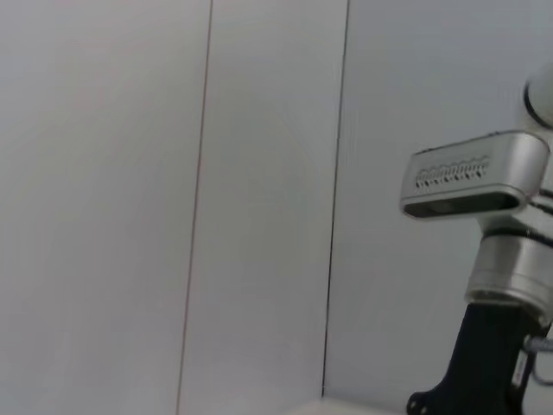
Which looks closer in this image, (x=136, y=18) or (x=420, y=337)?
(x=136, y=18)

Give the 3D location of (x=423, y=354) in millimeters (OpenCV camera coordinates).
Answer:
(257, 244, 892)

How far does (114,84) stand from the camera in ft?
1.75

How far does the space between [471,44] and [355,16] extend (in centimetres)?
21.5

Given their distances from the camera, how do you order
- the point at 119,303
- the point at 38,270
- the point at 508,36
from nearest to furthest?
1. the point at 38,270
2. the point at 119,303
3. the point at 508,36

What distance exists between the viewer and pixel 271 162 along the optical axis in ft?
2.60

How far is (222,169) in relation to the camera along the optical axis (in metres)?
0.69

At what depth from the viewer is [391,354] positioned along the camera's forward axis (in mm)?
915

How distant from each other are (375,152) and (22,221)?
2.135ft

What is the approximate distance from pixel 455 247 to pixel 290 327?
1.003 feet

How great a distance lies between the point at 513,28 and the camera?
87.1 cm

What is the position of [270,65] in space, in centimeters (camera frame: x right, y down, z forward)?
(0.0, -21.4, 77.9)

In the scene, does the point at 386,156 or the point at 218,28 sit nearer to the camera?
the point at 218,28

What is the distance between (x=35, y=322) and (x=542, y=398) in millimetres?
732

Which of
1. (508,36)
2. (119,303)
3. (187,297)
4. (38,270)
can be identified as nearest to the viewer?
(38,270)

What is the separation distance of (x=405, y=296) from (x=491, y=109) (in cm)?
34.3

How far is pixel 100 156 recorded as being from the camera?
52.4cm

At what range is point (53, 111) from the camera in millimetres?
477

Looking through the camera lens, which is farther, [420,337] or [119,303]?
[420,337]

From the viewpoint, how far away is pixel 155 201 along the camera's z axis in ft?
1.94

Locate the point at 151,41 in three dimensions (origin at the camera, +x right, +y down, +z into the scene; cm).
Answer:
(-12.9, -18.3, 57.6)

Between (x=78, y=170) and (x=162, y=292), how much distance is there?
0.586 ft

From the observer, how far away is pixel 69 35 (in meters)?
0.49
